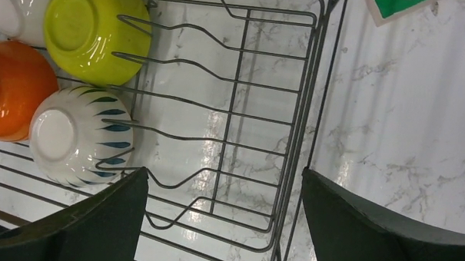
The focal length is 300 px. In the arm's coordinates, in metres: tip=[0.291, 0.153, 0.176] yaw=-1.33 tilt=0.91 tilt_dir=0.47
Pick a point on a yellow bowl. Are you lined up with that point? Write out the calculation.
Yellow bowl: pixel (84, 31)
Going straight down, the gripper lands at: (271, 156)
Offset right in the picture ≈ -0.161 m
Offset up in the picture ≈ 0.120 m
Picture right, in the arm's axes = (cos(yaw), sin(yaw)) = (cos(-1.33), sin(-1.33)) = (0.238, -0.971)
Picture up, in the arm's axes = (-sin(yaw), cos(yaw)) = (0.971, 0.238)
Move = offset right × picture right + offset up × picture up = -0.161 × (0.238, -0.971) + 0.120 × (0.971, 0.238) = (0.078, 0.185) m
Goal = tip + move = (0.291, 0.153) + (0.078, 0.185) = (0.369, 0.338) m
Distance to move = √(0.078² + 0.185²) = 0.201 m
Lined up (within 0.02 m)? 0.201 ≥ 0.02, so no
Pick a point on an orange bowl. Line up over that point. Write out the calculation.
Orange bowl: pixel (19, 78)
Going straight down, the gripper lands at: (271, 156)
Offset right in the picture ≈ -0.251 m
Offset up in the picture ≈ 0.083 m
Picture right, in the arm's axes = (cos(yaw), sin(yaw)) = (cos(-1.33), sin(-1.33)) = (0.238, -0.971)
Picture up, in the arm's axes = (-sin(yaw), cos(yaw)) = (0.971, 0.238)
Move = offset right × picture right + offset up × picture up = -0.251 × (0.238, -0.971) + 0.083 × (0.971, 0.238) = (0.021, 0.263) m
Goal = tip + move = (0.291, 0.153) + (0.021, 0.263) = (0.312, 0.416) m
Distance to move = √(0.021² + 0.263²) = 0.264 m
Lined up to begin with (within 0.02 m)? 0.264 ≥ 0.02, so no
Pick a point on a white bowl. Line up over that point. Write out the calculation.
White bowl: pixel (71, 138)
Going straight down, the gripper lands at: (271, 156)
Offset right in the picture ≈ -0.178 m
Offset up in the picture ≈ 0.020 m
Picture right, in the arm's axes = (cos(yaw), sin(yaw)) = (cos(-1.33), sin(-1.33)) = (0.238, -0.971)
Picture up, in the arm's axes = (-sin(yaw), cos(yaw)) = (0.971, 0.238)
Move = offset right × picture right + offset up × picture up = -0.178 × (0.238, -0.971) + 0.020 × (0.971, 0.238) = (-0.023, 0.178) m
Goal = tip + move = (0.291, 0.153) + (-0.023, 0.178) = (0.268, 0.331) m
Distance to move = √((-0.023)² + 0.178²) = 0.179 m
Lined up to begin with (within 0.02 m)? 0.179 ≥ 0.02, so no
